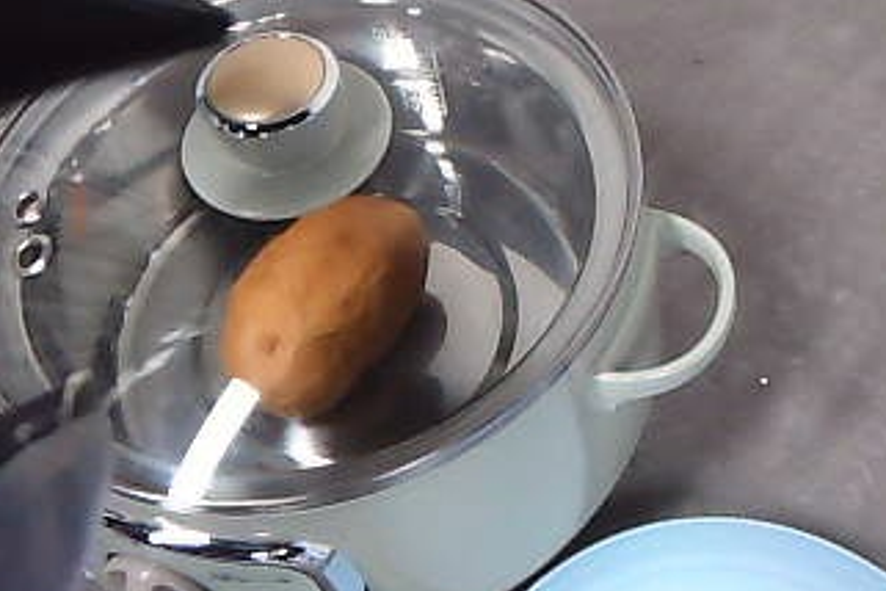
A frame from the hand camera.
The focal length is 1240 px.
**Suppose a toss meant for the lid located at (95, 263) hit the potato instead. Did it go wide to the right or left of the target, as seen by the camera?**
right

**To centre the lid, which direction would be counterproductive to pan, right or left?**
right

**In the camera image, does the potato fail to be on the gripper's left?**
no

